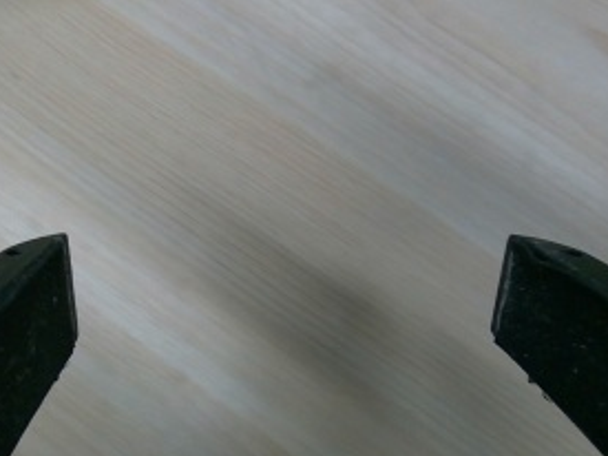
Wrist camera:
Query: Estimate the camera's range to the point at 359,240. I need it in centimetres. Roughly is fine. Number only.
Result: 15
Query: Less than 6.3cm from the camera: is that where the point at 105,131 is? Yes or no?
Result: no
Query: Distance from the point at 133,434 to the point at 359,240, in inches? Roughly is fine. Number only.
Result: 4
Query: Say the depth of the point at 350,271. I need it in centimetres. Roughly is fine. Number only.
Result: 15
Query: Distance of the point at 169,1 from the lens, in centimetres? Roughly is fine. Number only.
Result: 15
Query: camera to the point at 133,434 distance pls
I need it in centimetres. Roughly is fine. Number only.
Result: 15
